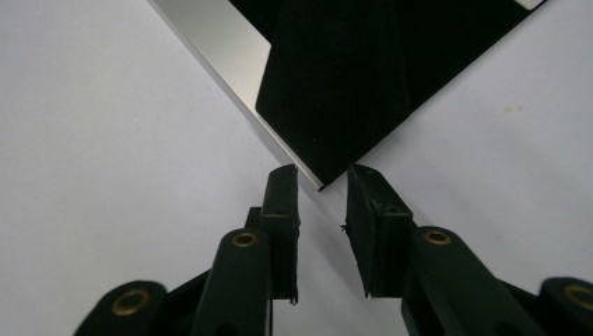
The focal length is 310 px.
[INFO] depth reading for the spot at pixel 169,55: 15.7 cm
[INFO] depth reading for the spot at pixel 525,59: 14.4 cm
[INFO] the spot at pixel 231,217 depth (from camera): 13.3 cm
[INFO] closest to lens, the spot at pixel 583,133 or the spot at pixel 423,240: The spot at pixel 423,240
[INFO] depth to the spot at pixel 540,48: 14.5 cm
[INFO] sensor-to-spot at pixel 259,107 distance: 14.5 cm
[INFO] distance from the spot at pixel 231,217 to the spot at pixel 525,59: 15.6 cm
